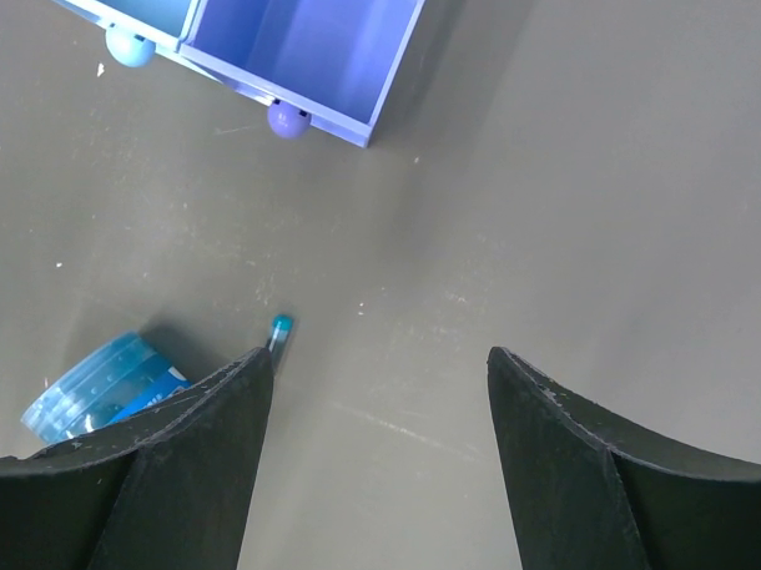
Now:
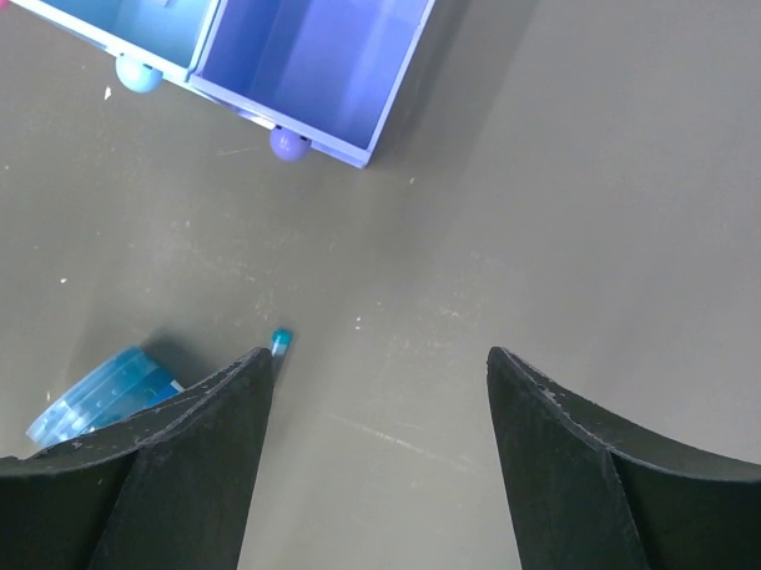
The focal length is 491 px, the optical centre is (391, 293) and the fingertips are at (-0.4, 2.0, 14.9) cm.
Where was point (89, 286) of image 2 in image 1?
[84, 270]
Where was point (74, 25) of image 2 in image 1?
out of view
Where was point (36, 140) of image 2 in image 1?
[29, 119]
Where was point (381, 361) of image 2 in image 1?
[385, 347]
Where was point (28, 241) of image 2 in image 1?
[22, 225]
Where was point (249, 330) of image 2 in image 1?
[249, 316]
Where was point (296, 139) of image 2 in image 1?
[295, 114]
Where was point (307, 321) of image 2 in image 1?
[309, 306]
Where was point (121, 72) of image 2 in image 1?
[112, 46]
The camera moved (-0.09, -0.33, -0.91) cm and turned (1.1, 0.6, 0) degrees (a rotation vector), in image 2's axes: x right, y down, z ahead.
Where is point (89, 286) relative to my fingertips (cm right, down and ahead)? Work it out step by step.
Match in image 1: (84, 270)
Lens distortion: small
Corrected for the turn = (84, 270) rotated by (-1.1, -0.6, 0) degrees = (77, 279)
Disparity in x = 77 − 89 = -12 px
Pixels from centre = 77 − 391 = -314 px
Depth = (focal length × move right − pixels from centre × move ahead) / disparity = (491 × (-0.09) − (-314) × (-0.91)) / (-12) = (-44.19 − 285.74) / (-12) = -329.93 / (-12) = 27.5 cm
Right of the camera ≈ -17.2 cm
Down from the camera ≈ -0.4 cm
Offset = (right, down, depth) − fingertips = (-17.2, -0.4, 27.5) − (-0.4, 2.0, 14.9) = (-16.8, -2.4, 12.6) cm
Between the fingers? no
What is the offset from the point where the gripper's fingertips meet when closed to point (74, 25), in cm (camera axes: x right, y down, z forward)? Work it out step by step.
Match in image 1: out of view, so can't triangulate
Depth by eye ≈ 18.2 cm
Right of the camera ≈ -12.0 cm
Down from the camera ≈ -10.1 cm
Offset = (right, down, depth) − fingertips = (-12.0, -10.1, 18.2) − (-0.4, 2.0, 14.9) = (-11.6, -12.1, 3.3) cm
Between the fingers? no
